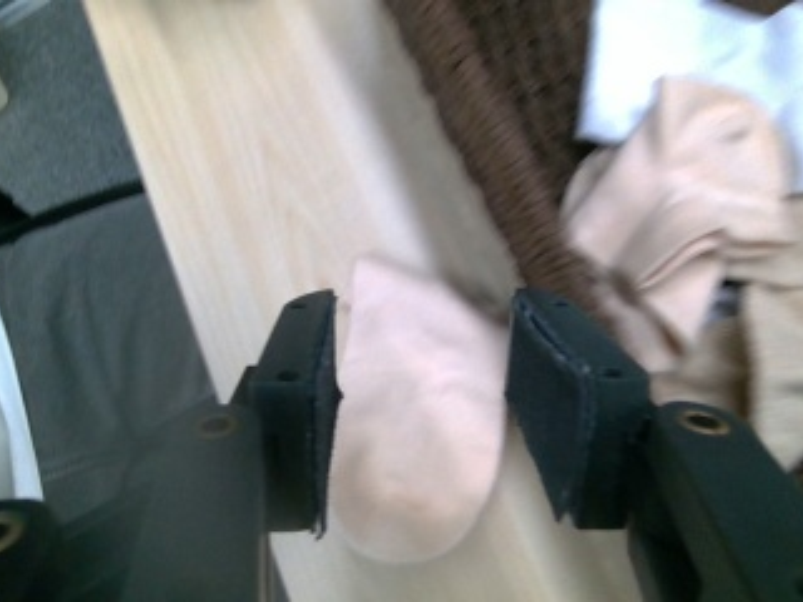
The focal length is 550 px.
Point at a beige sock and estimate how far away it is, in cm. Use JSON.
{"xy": [425, 352], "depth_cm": 25.9}
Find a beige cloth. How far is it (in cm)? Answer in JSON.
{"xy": [673, 199], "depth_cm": 21.0}
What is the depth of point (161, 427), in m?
0.402
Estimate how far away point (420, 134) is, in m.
0.279
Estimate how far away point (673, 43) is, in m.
0.248
